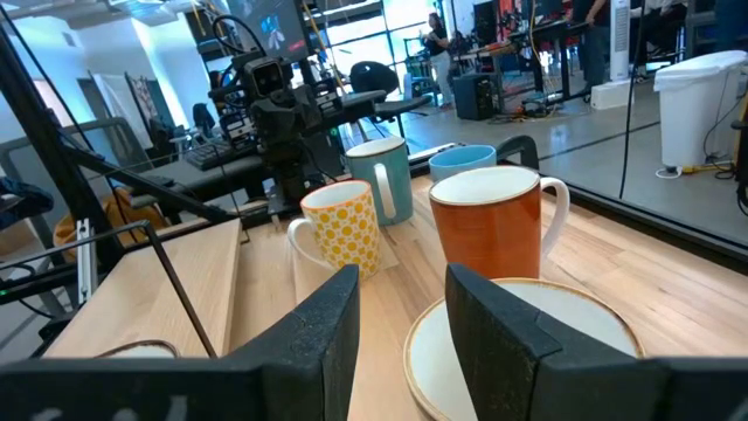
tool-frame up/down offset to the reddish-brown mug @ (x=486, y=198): 4 cm down
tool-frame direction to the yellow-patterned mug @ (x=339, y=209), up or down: down
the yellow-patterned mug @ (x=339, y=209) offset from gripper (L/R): 5 cm to the left
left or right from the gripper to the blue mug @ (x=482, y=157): right
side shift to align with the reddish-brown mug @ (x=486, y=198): 8 cm to the right
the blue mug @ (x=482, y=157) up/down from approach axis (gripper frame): 5 cm down
